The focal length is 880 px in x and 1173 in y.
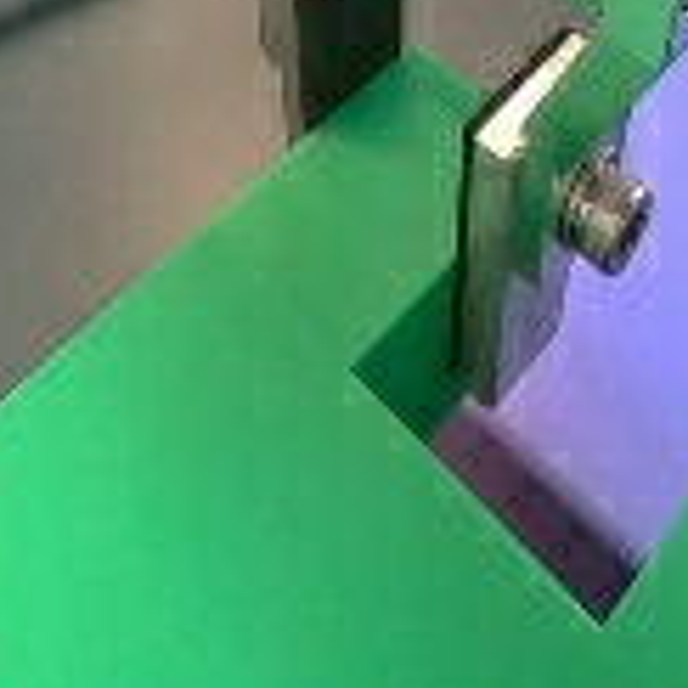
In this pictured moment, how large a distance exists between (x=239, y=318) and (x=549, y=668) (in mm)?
56

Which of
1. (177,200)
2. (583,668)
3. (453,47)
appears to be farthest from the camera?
(453,47)

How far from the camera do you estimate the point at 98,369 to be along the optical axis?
122 mm

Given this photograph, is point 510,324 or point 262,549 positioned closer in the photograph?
point 262,549

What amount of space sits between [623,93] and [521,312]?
0.091 feet

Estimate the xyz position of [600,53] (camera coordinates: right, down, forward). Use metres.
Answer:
(0.032, -0.027, 0.111)

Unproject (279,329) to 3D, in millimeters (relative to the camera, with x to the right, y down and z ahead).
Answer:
(-9, -1, 123)

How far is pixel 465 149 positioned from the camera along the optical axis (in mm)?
116

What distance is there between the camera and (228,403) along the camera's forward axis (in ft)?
0.388

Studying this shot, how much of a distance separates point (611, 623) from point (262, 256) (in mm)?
63

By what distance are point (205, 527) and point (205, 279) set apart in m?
0.032

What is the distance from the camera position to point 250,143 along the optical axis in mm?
356

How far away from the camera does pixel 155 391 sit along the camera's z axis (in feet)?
0.393

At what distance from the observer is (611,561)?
184 millimetres

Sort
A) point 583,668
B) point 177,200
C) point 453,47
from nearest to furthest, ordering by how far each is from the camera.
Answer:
point 583,668
point 177,200
point 453,47

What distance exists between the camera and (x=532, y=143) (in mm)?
113

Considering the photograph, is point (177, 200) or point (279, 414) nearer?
point (279, 414)

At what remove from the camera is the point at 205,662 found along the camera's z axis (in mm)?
101

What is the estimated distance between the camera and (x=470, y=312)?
13.0 cm

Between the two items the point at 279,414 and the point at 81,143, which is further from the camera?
the point at 81,143

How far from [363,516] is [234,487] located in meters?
0.017

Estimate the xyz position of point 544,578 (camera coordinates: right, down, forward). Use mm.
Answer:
(24, 21, 103)

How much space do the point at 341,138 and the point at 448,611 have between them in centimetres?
6.4
